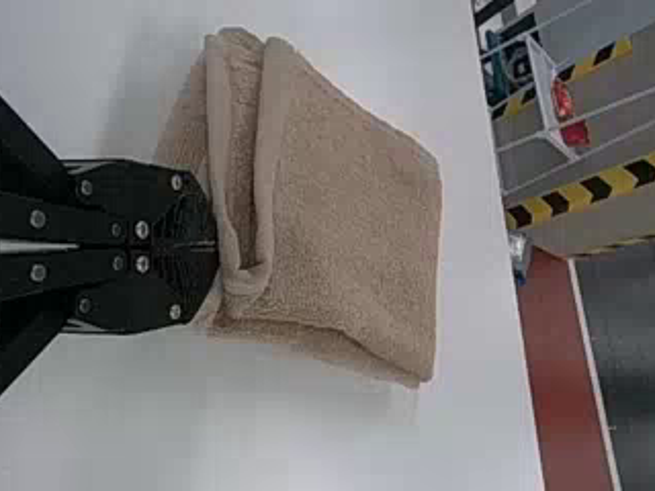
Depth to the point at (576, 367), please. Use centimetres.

237

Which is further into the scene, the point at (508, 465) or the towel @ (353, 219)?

point at (508, 465)

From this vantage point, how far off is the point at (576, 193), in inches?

76

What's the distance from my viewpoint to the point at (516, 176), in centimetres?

219

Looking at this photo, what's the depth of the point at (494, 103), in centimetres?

244

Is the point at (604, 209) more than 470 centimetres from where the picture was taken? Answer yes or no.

No

